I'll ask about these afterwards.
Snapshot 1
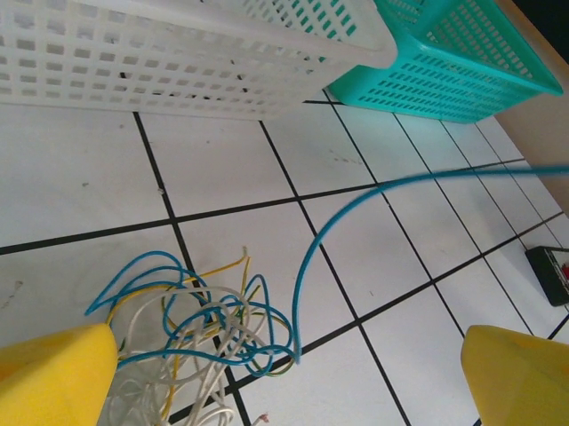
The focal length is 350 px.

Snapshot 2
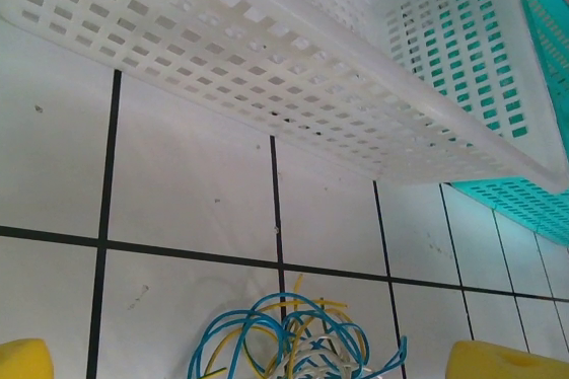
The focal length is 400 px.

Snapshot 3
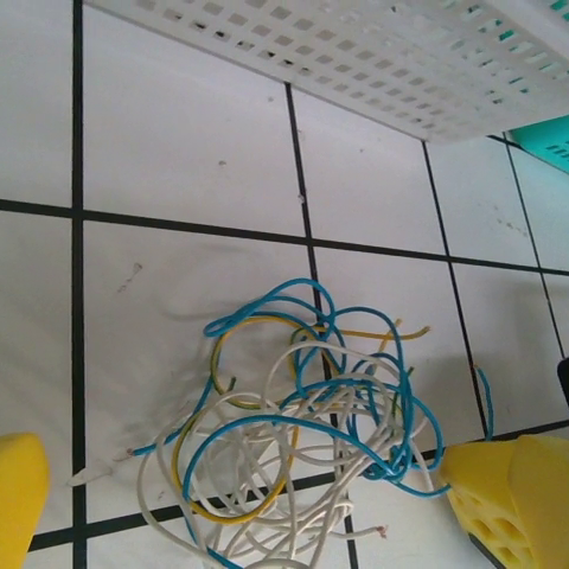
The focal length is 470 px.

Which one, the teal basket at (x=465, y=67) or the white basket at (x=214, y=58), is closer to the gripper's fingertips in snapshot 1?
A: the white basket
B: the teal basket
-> A
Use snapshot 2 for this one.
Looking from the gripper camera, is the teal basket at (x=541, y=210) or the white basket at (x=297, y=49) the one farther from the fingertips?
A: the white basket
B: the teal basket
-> B
